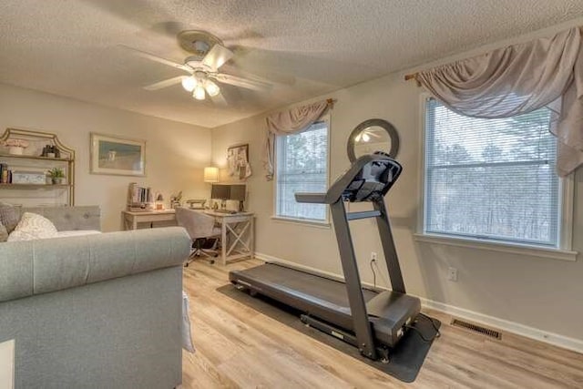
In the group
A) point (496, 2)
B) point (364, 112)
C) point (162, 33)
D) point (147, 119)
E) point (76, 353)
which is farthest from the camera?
point (147, 119)

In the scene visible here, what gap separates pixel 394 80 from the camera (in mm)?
2834

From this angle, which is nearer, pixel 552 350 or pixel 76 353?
pixel 76 353

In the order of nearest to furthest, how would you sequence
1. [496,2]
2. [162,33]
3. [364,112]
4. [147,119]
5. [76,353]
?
[76,353], [496,2], [162,33], [364,112], [147,119]

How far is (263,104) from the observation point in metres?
3.89

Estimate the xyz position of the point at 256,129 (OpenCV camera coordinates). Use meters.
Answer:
(-0.57, -1.04, 4.38)

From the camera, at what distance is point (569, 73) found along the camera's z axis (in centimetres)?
186

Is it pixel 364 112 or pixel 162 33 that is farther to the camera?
pixel 364 112

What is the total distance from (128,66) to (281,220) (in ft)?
8.44

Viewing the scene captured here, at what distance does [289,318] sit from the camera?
2389mm

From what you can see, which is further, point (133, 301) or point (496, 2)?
point (496, 2)

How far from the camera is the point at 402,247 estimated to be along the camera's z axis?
9.10ft

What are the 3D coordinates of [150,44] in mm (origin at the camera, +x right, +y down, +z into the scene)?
(-1228, -1312, 2365)

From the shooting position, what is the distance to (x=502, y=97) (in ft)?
6.98

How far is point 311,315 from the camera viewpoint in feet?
7.52

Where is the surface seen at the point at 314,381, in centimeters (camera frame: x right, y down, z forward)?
(14, 111, 162)

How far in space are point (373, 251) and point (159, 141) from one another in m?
3.88

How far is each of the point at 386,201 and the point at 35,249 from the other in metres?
2.73

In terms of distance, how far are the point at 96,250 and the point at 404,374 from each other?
1.83m

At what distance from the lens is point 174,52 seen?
251 cm

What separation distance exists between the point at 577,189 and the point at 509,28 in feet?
4.24

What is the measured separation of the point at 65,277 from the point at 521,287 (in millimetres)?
2950

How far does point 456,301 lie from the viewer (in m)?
2.44
